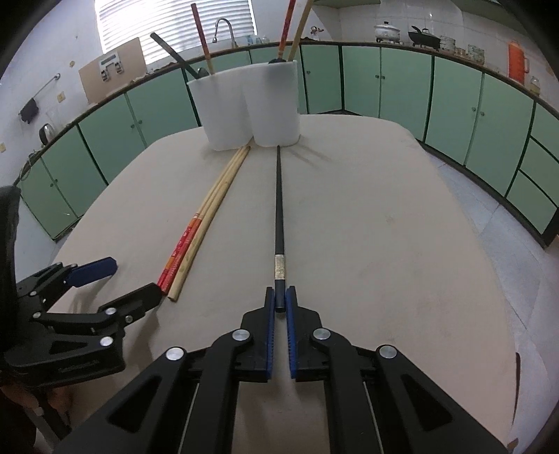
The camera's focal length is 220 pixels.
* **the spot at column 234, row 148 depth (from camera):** 30.0 cm.
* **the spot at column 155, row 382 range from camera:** 4.9 cm.
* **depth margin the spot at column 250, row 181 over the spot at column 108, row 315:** 14.2 cm.
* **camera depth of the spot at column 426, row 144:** 119.0 cm.
